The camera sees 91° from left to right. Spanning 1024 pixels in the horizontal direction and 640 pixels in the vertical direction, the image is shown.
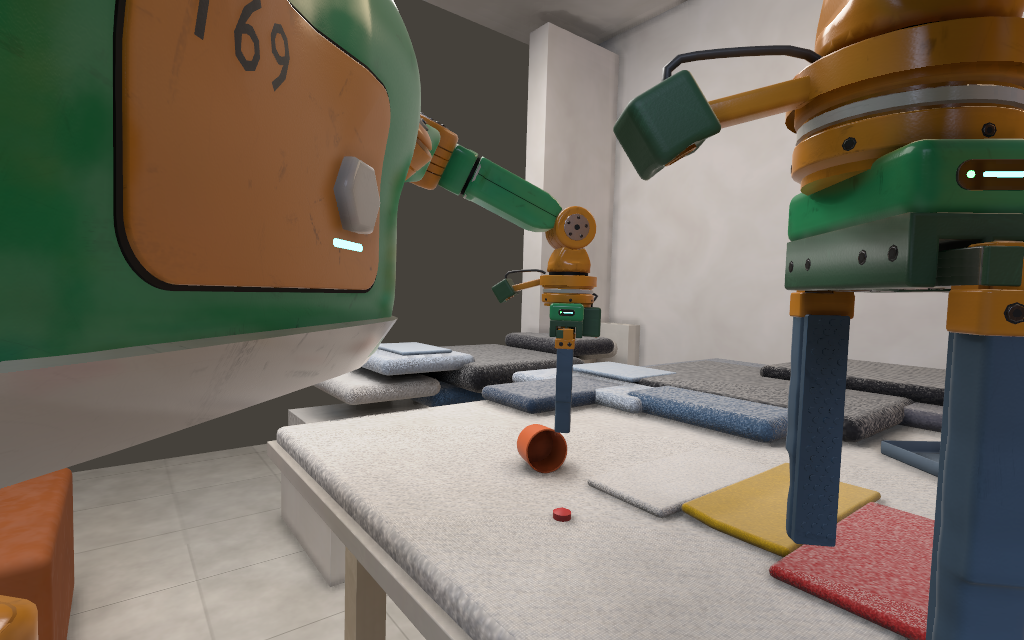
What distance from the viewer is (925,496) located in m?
0.767

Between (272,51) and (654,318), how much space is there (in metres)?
2.744

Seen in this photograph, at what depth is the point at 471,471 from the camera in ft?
2.685

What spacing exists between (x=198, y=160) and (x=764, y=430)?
42.92 inches

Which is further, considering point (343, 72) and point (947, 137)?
point (343, 72)

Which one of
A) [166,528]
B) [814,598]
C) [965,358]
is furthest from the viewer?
[166,528]

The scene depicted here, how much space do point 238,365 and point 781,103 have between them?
0.614ft

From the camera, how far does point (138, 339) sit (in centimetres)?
11.0

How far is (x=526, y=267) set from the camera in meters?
2.751

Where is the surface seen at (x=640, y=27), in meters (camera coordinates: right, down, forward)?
(0.713, -1.623, 2.809)

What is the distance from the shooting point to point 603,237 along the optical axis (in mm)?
2940

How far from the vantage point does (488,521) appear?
0.642 metres

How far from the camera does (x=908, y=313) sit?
187.0 centimetres

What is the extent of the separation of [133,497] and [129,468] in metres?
0.473

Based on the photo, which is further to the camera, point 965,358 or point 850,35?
point 850,35

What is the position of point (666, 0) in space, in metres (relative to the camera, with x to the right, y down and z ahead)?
(0.788, -1.629, 2.582)

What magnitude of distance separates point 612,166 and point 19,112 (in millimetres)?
3066

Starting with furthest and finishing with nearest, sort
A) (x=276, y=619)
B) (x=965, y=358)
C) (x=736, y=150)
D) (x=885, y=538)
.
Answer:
(x=736, y=150), (x=276, y=619), (x=885, y=538), (x=965, y=358)

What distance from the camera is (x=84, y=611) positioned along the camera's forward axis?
154.8 centimetres

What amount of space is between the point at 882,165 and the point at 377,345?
221 millimetres

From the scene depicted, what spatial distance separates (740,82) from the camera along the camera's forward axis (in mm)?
2363

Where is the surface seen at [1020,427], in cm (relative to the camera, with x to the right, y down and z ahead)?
(12.1, 2.6, 12.1)
